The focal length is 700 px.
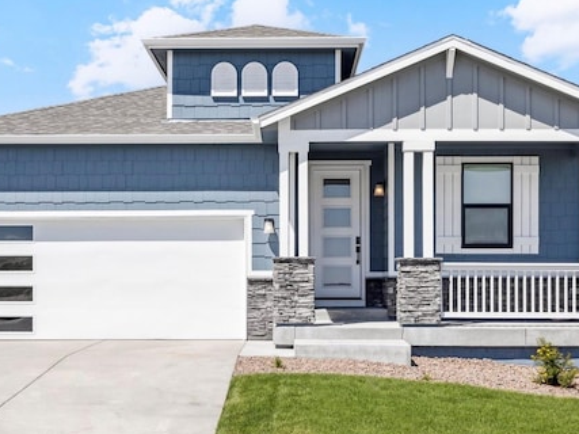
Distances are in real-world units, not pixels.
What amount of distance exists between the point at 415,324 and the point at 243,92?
234 inches

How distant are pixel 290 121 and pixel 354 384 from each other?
4399 mm

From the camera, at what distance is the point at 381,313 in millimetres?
12575

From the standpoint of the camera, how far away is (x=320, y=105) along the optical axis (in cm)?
1115

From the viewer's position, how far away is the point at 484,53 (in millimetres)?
10977

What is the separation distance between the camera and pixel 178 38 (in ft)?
45.3

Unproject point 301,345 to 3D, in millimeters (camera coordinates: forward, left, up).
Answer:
(10486, -178, -1895)

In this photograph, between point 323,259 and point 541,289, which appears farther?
point 323,259

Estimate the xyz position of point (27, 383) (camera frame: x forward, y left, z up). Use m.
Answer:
(8.93, 3.34, -2.12)

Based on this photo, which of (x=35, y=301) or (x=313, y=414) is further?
(x=35, y=301)

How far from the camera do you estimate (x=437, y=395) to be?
8.40m

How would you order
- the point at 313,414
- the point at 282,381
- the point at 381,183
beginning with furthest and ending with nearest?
1. the point at 381,183
2. the point at 282,381
3. the point at 313,414

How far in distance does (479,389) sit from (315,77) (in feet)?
24.7

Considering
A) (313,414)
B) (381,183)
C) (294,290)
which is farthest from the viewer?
(381,183)

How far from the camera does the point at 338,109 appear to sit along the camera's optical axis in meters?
11.2

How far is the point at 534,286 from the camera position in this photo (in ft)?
38.7

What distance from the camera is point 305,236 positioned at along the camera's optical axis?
36.9ft

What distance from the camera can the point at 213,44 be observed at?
1393 centimetres

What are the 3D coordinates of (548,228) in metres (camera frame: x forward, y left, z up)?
(12.88, -4.67, -0.20)

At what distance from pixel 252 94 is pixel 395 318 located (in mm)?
5305

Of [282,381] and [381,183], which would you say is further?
[381,183]

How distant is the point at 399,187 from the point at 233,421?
6.59 metres

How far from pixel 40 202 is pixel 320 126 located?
5.38 metres
